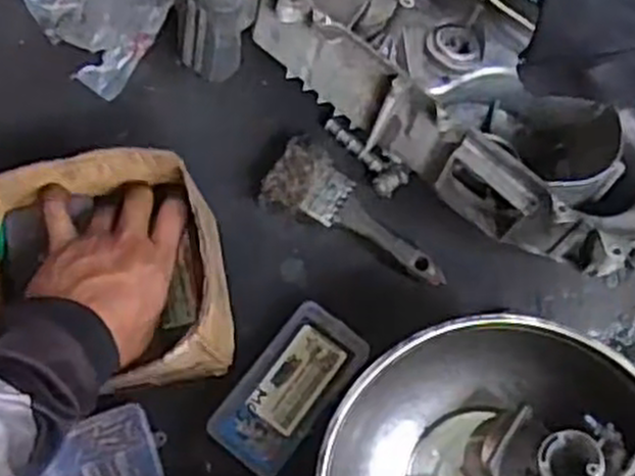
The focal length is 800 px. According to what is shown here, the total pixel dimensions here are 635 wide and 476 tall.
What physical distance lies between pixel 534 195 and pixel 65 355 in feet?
1.032

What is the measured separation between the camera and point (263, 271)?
0.651 metres

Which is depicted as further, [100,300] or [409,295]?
[409,295]

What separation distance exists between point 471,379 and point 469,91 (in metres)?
0.238

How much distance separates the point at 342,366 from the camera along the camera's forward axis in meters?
0.617

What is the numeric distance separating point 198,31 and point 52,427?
11.79 inches

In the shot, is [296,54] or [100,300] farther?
[296,54]

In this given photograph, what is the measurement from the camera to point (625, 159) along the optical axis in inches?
23.26

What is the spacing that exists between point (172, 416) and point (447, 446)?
8.53 inches

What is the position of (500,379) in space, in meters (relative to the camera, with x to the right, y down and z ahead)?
(0.141, 0.108, 0.616)

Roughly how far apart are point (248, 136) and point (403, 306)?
193mm

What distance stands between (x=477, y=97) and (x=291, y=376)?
279 mm

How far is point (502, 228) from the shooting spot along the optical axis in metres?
0.570

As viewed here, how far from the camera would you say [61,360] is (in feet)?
1.491

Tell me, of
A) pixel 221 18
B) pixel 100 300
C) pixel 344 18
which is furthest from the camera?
pixel 344 18

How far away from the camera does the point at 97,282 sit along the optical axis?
523mm

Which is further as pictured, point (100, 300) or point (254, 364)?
point (254, 364)

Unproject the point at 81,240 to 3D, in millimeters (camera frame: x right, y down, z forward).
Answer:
(-157, 2, 543)

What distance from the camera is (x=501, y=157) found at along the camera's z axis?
1.800ft

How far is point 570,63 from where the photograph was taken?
0.431 meters

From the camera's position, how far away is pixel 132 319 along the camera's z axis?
0.523 meters

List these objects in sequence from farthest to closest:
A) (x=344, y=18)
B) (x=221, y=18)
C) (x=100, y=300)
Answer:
(x=344, y=18), (x=221, y=18), (x=100, y=300)

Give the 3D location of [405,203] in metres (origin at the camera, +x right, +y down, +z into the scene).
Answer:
(0.073, -0.028, 0.666)
